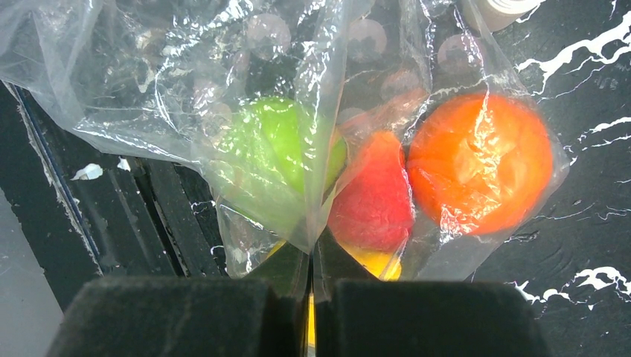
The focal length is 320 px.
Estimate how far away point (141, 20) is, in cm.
23.1
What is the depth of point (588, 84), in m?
0.206
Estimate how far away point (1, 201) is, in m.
0.277
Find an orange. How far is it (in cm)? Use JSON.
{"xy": [481, 160], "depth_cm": 16.7}
